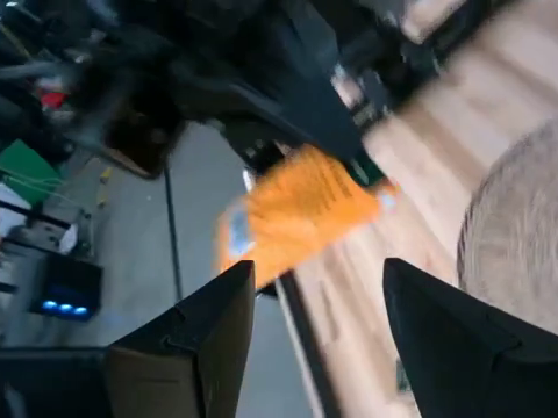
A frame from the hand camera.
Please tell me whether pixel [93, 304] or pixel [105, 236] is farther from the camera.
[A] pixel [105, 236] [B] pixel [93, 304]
[A] pixel [105, 236]
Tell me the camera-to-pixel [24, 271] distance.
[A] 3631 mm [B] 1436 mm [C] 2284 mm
[A] 3631 mm
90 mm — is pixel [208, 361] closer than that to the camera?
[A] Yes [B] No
[A] Yes
